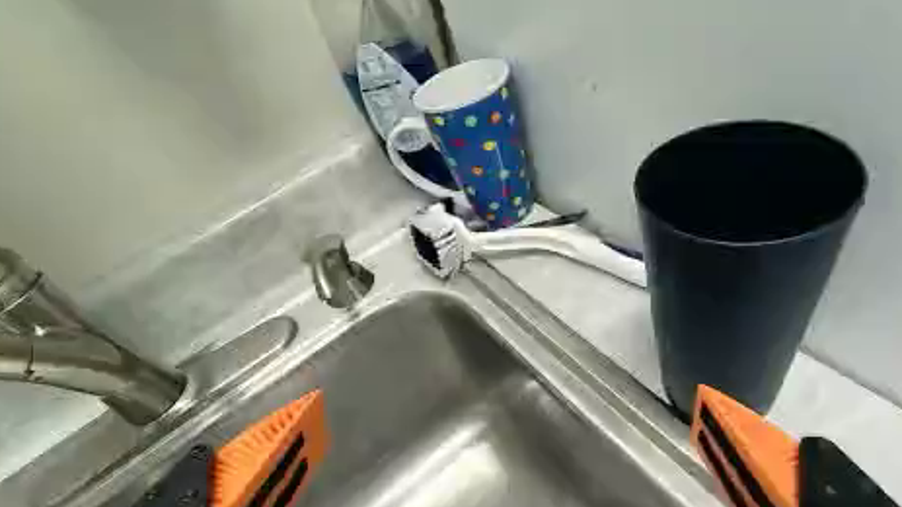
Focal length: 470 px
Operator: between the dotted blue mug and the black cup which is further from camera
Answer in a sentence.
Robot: My answer is the dotted blue mug.
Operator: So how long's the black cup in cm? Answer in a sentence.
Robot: I'd say 16.1 cm.
